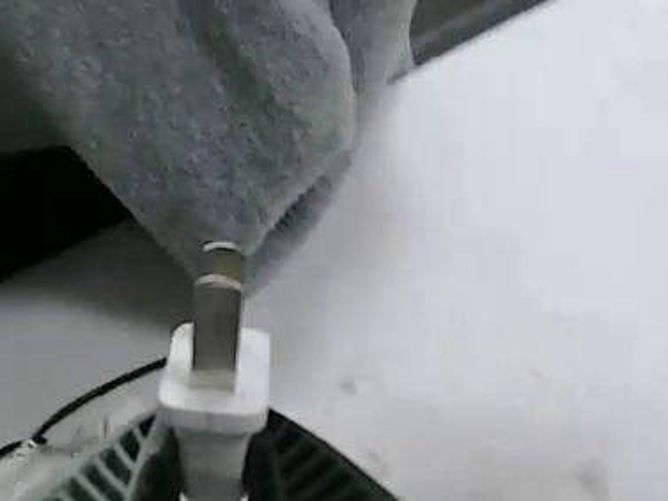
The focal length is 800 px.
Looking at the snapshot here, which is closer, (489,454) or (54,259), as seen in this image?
(489,454)

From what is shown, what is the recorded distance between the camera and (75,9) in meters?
0.37

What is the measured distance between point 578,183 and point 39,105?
0.34 m

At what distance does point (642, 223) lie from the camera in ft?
1.68

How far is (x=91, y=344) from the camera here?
0.51 m

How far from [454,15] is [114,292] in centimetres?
159.4

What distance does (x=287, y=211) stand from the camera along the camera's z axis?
0.51 meters

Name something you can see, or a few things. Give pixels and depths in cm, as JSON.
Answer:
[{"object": "grey cloth", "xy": [31, 71], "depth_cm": 37.9}, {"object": "table", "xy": [560, 303], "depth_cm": 48.2}]

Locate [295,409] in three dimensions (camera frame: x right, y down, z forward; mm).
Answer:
(-22, 92, 457)

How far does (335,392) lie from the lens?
0.46 metres

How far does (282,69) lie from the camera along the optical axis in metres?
0.42

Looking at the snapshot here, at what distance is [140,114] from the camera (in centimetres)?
40.1

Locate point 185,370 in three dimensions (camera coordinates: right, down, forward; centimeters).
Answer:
(-2.3, 1.9, 12.1)

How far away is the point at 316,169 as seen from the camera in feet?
1.47

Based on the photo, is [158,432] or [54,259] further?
[54,259]

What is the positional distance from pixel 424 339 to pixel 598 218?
136 millimetres

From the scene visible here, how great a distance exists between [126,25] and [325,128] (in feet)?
0.39

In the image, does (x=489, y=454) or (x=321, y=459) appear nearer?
(x=321, y=459)
